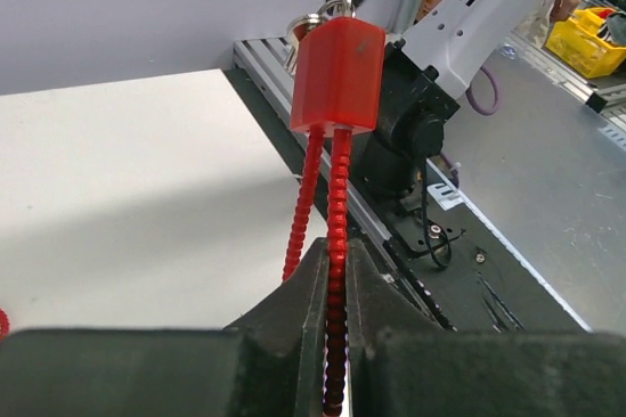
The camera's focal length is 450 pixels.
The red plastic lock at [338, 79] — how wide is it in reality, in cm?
Around 2.6 centimeters across.
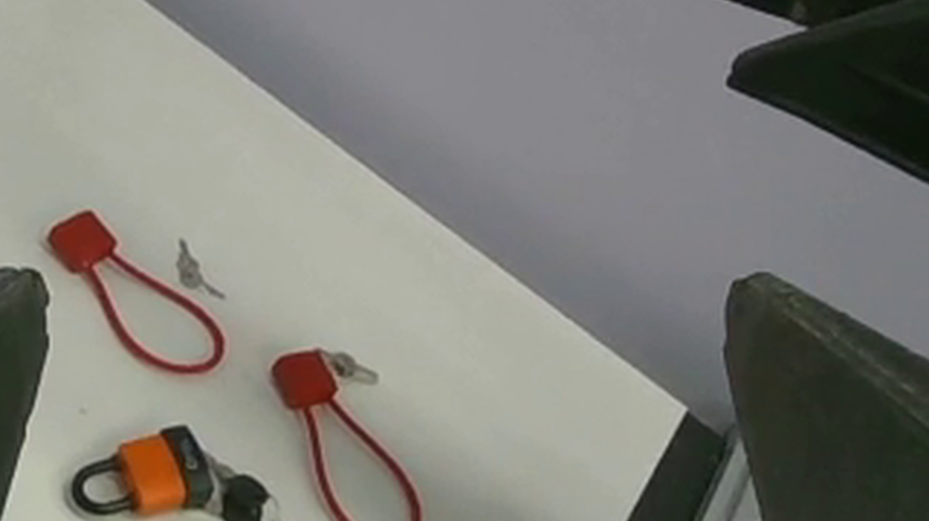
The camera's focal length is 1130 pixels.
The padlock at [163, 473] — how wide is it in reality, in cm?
Around 4.1 centimeters across.
